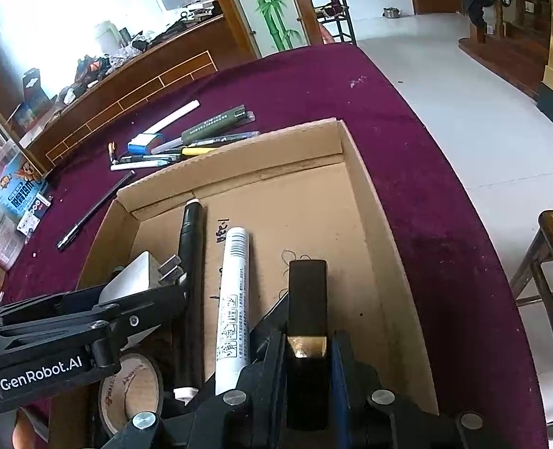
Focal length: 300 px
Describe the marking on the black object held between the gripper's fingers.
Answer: It has a shiny gold-coloured band across it.
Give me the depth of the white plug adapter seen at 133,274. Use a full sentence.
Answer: The range from the camera to the white plug adapter seen at 133,274 is 16.7 cm.
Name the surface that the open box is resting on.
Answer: A table with a dark purple cover
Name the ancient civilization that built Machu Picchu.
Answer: Machu Picchu was built by the Inca civilization.
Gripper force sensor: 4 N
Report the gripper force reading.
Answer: 4 N
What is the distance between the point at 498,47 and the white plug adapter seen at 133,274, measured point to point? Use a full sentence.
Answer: Going straight from the point at 498,47 to the white plug adapter seen at 133,274 covers 322.4 cm.
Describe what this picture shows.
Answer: A black gripper holds a black object with a gold band over an open cardboard box containing markers and a roll of tape, with more pens lying on the purple table behind it.
